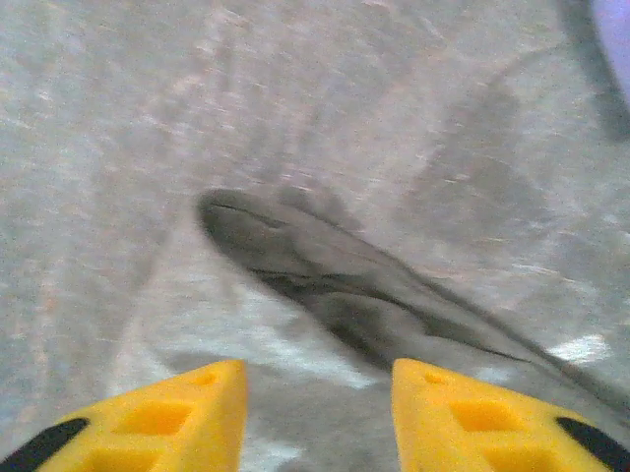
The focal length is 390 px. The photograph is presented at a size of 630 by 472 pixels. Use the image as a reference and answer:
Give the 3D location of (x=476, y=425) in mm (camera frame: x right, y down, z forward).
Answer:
(30, 36, 72)

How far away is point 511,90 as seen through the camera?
6.04 inches

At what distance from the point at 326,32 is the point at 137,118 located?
124 mm

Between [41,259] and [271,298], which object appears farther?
[41,259]

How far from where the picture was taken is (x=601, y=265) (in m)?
0.158

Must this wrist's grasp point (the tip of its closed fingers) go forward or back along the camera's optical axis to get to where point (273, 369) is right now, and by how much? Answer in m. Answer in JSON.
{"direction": "forward", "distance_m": 0.073}

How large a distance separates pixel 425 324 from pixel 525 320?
4.4cm

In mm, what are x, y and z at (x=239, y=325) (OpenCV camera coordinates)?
(-33, 39, 160)

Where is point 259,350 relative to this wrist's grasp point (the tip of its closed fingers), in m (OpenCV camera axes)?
(-0.026, 0.015, 0.069)

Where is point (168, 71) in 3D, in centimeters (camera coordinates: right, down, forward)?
(-8.2, -8.9, 20.9)

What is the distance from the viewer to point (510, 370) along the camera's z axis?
0.581 feet

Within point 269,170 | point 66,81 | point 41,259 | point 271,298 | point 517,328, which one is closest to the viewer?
point 271,298

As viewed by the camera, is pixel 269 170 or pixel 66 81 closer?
pixel 269 170

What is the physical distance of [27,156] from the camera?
10.64 inches

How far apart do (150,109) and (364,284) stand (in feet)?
0.515

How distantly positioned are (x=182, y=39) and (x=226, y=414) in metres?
0.194

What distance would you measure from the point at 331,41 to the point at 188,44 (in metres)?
0.080

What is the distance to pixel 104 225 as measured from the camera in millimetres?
258

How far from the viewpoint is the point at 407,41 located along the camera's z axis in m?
0.163

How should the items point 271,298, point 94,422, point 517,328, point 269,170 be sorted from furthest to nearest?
point 269,170, point 517,328, point 271,298, point 94,422

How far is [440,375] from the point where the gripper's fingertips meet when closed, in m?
0.029

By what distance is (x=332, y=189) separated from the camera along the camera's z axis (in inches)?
7.57

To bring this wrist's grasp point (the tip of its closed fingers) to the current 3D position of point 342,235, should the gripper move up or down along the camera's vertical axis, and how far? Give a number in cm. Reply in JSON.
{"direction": "up", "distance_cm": 3.4}

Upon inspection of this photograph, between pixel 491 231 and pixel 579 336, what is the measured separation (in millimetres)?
60

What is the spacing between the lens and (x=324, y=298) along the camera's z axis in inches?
7.56

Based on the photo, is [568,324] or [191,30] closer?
[568,324]

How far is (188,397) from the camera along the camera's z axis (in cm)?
7.1
